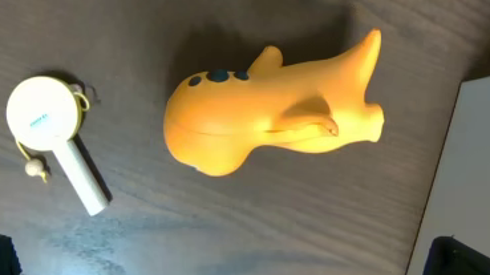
**Relative to the short handle, is steering to the left a move away from or toward it?**
toward

**Name the side of the short handle where the yellow toy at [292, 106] is, right or left.**
right

**In pixel coordinates where y counts downward from the top row, which of the yellow toy or the short handle has the larger y value?**
the short handle

**Calling sorted(objects, key=lambda o: o.y) on pixel coordinates with y pointing down, which is first, the yellow toy or the short handle?**
the yellow toy

